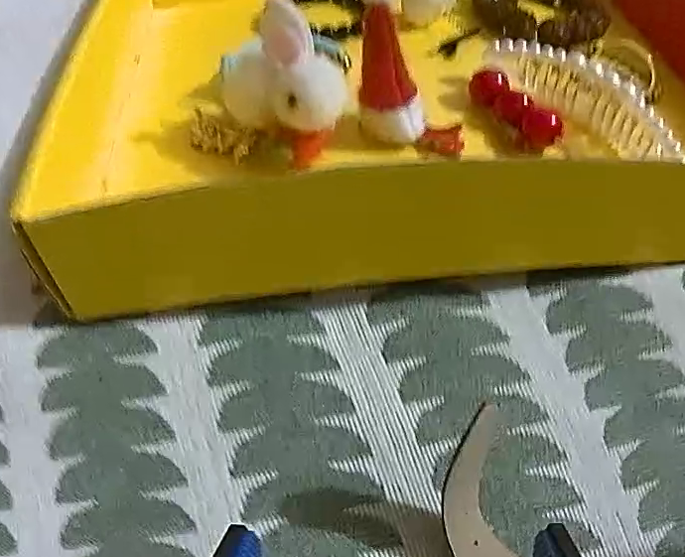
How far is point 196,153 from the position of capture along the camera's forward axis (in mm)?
266

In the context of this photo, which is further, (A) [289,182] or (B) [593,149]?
(B) [593,149]

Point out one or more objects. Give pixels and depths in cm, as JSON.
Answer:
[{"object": "santa hat clip", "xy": [388, 69], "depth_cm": 23.9}, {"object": "yellow tray", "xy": [423, 242], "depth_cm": 20.8}, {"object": "plush rabbit", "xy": [284, 73], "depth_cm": 22.6}, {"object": "pearl comb", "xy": [592, 98], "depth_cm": 25.6}, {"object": "curved grey hairband", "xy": [468, 520], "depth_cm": 18.4}]

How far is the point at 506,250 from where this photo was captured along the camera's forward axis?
215mm

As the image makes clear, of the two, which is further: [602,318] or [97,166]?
[97,166]

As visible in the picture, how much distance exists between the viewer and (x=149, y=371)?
20.9cm

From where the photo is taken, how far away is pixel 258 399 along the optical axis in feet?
0.679

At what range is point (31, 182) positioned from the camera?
0.593 ft

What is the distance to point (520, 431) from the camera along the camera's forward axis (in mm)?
202

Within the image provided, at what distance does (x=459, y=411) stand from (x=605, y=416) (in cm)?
5.5

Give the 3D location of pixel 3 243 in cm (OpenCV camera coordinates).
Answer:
(-14.6, -2.0, 23.7)

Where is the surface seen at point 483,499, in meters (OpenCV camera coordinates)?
(0.046, 0.072, 0.188)

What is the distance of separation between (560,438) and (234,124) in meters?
0.187

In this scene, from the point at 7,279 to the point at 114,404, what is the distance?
0.078 m

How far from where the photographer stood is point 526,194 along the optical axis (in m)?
0.195

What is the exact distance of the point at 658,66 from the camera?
13.15 inches

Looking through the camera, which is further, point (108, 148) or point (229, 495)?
point (108, 148)

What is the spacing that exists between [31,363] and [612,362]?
21.8 cm
